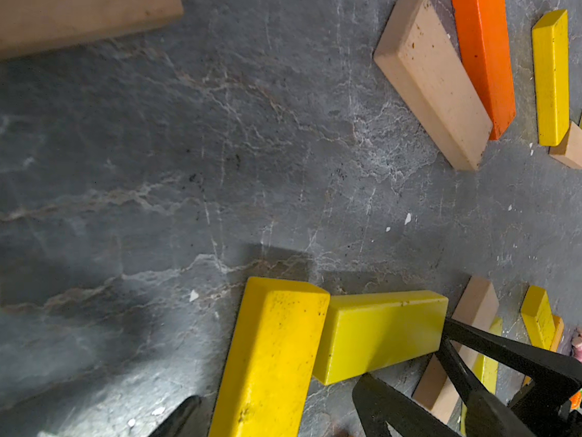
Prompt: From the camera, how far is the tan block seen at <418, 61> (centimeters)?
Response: 14.3 centimeters

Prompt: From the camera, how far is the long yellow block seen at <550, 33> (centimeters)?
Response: 24.2 centimeters

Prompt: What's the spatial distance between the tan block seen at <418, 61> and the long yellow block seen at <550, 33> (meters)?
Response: 0.163 meters

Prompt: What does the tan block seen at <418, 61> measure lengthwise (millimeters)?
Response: 88 millimeters

